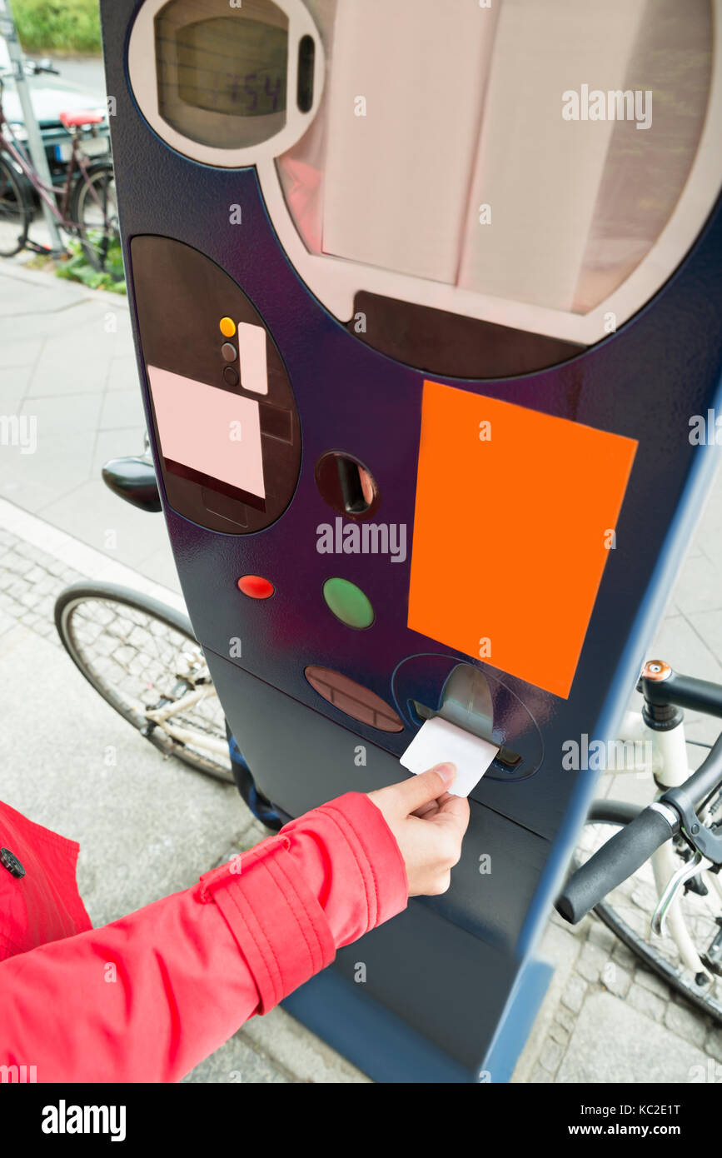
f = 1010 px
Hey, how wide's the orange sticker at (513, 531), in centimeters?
About 19.4cm.
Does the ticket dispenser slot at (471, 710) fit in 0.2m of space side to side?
Yes.
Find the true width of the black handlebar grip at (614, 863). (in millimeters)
About 35mm.
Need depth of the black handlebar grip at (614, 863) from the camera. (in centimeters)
About 88.9cm.
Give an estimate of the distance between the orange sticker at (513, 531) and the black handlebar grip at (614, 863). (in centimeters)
About 35.2cm.
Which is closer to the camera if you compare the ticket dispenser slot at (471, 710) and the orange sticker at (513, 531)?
The orange sticker.
